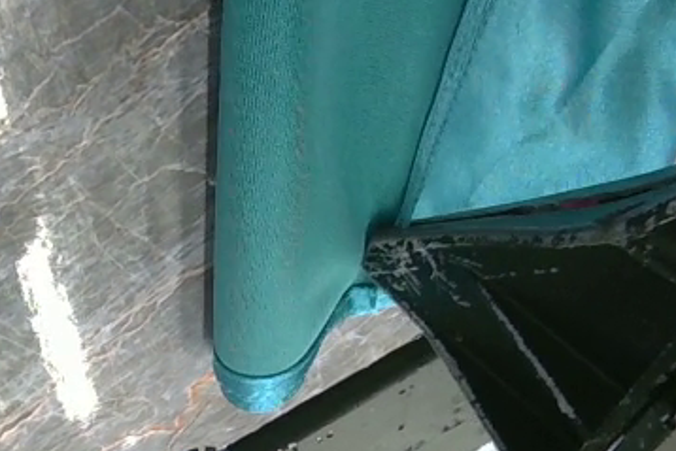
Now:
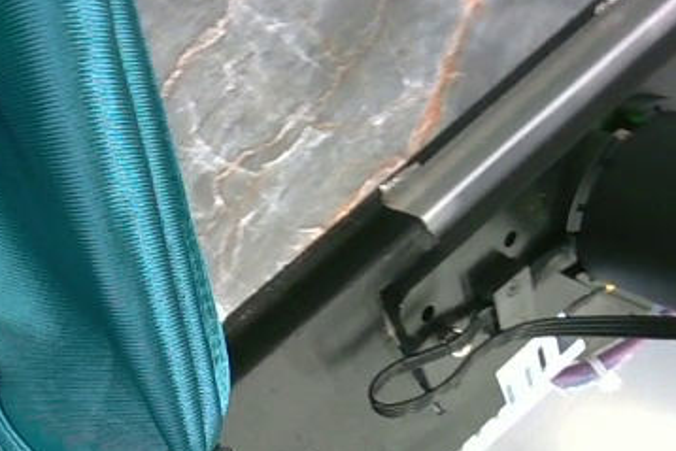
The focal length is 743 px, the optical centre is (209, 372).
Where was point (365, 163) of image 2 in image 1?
hidden
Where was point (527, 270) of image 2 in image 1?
hidden
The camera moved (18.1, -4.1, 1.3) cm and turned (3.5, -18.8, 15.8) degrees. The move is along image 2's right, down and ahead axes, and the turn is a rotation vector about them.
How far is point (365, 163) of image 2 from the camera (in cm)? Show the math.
Match in image 1: hidden, so can't triangulate
Depth ≈ 22.3 cm
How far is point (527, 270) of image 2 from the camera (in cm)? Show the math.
Match in image 1: hidden, so can't triangulate
Depth ≈ 26.5 cm
